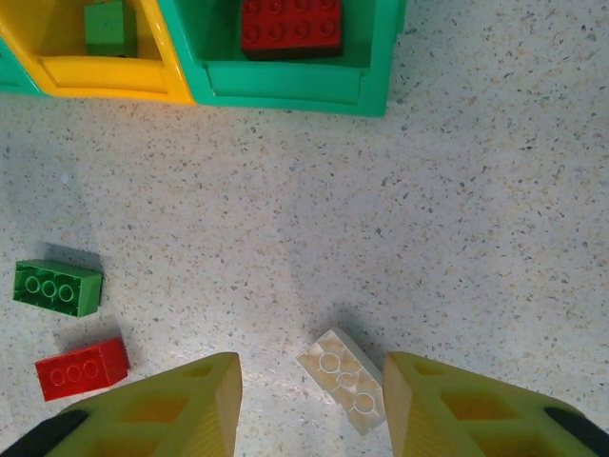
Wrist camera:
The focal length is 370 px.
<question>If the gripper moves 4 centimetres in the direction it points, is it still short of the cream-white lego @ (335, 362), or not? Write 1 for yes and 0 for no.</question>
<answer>1</answer>
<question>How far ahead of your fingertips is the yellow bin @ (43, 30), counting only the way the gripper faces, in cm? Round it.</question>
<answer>It's 21 centimetres.</answer>
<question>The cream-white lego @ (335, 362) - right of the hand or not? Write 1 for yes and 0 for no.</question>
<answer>1</answer>
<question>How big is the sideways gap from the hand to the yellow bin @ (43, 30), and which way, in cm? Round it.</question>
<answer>Roughly 18 centimetres to the left.</answer>
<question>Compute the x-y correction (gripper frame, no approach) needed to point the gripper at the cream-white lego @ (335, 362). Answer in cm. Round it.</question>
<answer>Move the gripper 2 centimetres to the right and 10 centimetres down.</answer>
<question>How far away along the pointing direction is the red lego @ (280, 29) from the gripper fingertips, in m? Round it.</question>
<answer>0.19 metres along the approach axis.</answer>
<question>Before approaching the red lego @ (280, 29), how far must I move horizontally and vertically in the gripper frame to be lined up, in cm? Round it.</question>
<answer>The sideways and vertical offset from the gripper's axis to the red lego @ (280, 29) is 2 centimetres to the left and 8 centimetres up.</answer>
